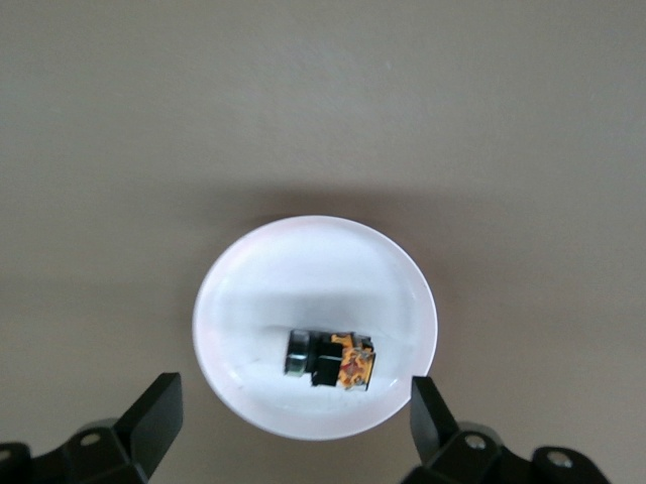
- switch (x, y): 330,361
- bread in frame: false
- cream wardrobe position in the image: no cream wardrobe in this image
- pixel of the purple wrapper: not in this picture
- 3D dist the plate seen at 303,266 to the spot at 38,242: 209 millimeters
